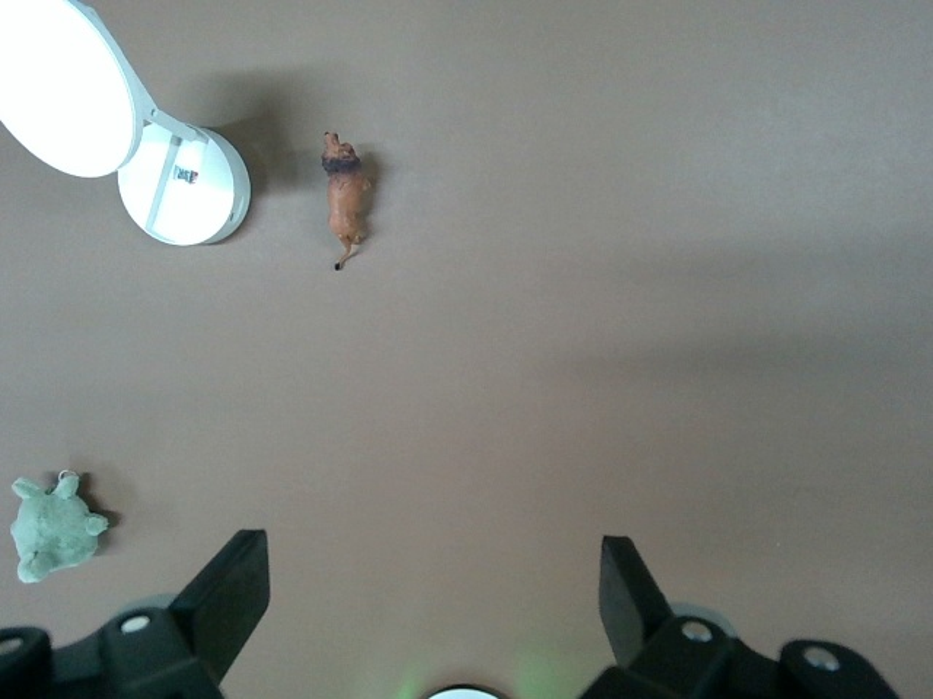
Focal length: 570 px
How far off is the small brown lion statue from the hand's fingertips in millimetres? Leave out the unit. 420
